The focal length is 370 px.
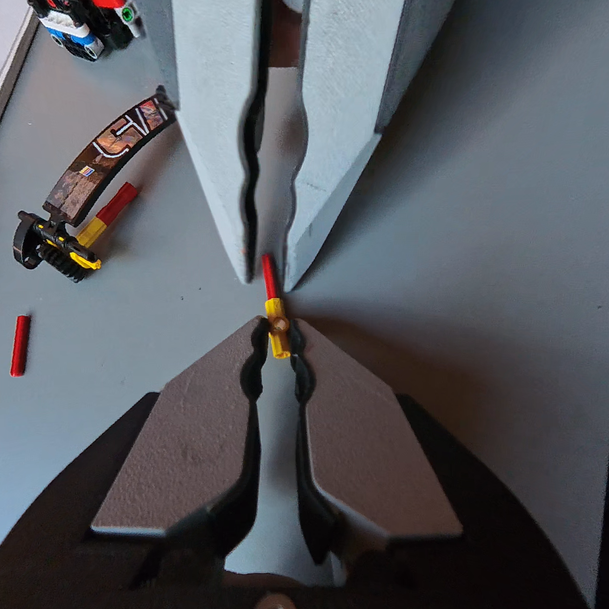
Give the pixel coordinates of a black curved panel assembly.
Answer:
[85,191]

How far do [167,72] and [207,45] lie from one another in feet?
0.048

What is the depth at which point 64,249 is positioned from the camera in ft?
0.554

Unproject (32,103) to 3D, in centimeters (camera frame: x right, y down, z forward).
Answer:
(-17.0, -12.1, 24.3)

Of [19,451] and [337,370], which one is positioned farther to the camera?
[19,451]

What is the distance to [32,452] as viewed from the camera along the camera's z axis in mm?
157

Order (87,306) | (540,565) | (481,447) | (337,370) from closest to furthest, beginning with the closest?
(540,565) < (337,370) < (481,447) < (87,306)

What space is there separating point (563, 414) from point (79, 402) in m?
0.194

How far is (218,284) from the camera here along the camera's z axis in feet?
0.559

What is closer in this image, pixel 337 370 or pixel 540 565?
pixel 540 565

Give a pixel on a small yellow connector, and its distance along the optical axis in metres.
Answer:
(277, 332), 0.147 metres

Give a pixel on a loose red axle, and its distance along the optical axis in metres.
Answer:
(20, 345), 0.175 metres

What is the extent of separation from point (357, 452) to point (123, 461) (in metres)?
0.048

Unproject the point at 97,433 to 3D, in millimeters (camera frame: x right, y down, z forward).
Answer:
(-92, 59, 155)

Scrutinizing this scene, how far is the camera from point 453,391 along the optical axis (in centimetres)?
13.5

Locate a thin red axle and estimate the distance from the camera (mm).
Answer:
(269, 278), 161 mm

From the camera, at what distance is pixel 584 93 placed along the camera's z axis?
16.8 cm

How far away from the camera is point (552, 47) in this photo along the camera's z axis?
17.9 centimetres

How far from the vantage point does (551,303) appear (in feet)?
0.460

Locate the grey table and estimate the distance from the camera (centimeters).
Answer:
(462, 249), 15.4 centimeters

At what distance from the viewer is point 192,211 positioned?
18.8 centimetres
